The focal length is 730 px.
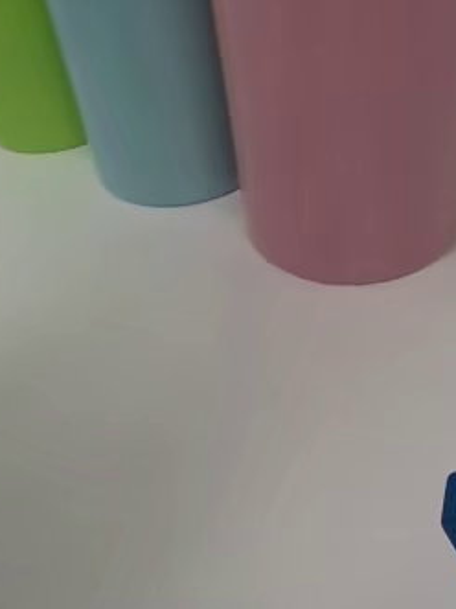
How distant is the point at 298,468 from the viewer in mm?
379

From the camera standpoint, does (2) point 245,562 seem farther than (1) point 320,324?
No

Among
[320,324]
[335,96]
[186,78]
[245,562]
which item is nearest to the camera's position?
[245,562]

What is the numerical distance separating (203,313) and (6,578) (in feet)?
0.664

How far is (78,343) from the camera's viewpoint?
1.532ft

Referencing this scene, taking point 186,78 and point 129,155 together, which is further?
point 129,155

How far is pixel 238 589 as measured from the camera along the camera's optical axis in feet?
1.095

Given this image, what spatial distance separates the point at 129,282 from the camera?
50.7 centimetres

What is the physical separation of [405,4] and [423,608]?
279mm

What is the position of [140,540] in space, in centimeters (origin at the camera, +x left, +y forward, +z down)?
(4.4, 35.8, 11.7)

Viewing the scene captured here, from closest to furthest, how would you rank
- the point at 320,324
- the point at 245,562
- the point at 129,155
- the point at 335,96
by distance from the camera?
the point at 245,562 < the point at 335,96 < the point at 320,324 < the point at 129,155

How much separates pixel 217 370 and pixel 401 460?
119 mm

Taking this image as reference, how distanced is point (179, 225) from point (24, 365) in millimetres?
164

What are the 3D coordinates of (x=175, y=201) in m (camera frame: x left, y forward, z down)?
(0.041, 0.565, -0.081)

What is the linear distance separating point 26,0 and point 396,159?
33.2 centimetres

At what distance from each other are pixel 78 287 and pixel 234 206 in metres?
0.138

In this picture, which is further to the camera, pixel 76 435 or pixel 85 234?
pixel 85 234

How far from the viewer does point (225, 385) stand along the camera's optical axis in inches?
16.80

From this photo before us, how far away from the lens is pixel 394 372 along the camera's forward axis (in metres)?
0.420

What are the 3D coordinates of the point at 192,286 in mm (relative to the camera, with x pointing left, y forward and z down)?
(25, 496, -13)

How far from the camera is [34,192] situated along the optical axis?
0.610m

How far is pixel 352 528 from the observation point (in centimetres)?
35.2

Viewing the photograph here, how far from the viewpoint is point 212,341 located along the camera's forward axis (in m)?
0.454
